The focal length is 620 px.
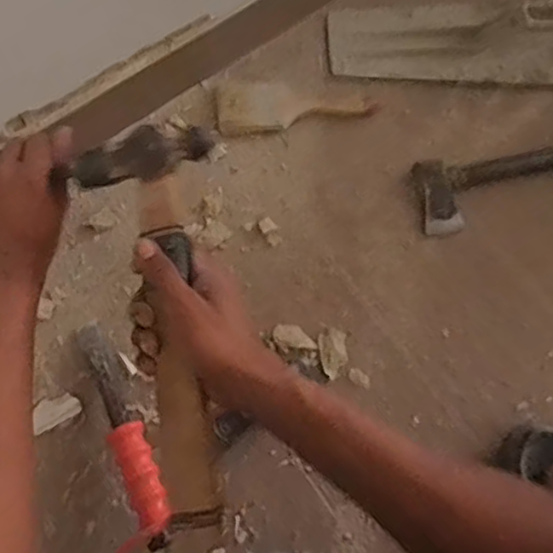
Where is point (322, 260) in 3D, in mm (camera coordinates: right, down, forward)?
(45, -19, 644)

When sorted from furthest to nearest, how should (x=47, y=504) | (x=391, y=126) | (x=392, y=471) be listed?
(x=391, y=126), (x=47, y=504), (x=392, y=471)

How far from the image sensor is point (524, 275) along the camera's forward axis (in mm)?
671

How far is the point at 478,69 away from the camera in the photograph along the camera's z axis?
70.7 cm

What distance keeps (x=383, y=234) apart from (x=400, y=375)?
5.56 inches

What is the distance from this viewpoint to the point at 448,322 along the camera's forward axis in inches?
25.62

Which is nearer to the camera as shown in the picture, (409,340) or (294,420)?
(294,420)

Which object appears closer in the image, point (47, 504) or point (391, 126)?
point (47, 504)

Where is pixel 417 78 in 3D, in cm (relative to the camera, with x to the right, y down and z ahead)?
(15.6, -22.3, 69.1)

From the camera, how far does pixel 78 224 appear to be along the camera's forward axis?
24.19 inches

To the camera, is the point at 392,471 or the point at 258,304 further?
the point at 258,304

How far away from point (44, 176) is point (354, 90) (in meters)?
0.370

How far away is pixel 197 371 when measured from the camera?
439mm

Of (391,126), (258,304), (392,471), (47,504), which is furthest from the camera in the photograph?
(391,126)

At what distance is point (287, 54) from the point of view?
0.694 meters

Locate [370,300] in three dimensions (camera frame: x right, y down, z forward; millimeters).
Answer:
(91, 20, 643)

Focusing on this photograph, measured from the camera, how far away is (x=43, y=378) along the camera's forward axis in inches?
22.65

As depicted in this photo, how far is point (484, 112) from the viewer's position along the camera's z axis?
0.713m

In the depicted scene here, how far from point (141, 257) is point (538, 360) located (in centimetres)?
40.7

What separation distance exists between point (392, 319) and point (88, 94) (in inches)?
14.48

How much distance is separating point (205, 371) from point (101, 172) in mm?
169

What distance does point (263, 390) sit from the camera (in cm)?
42.8

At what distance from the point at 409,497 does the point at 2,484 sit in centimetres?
25.4
